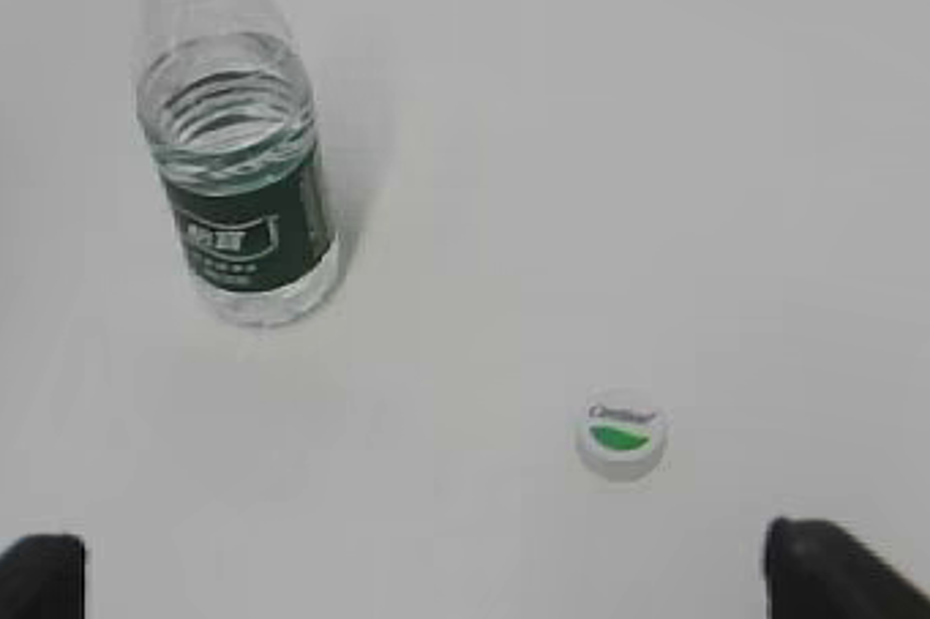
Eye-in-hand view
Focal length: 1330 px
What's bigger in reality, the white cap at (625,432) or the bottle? The bottle.
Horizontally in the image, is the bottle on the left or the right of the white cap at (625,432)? Left.
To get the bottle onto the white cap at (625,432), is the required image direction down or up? Down.
